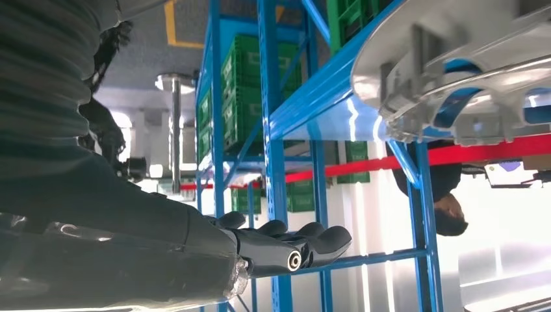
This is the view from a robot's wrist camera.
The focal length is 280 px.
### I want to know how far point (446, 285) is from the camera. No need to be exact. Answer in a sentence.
The z-distance from the camera to point (446, 285) is 290 centimetres.

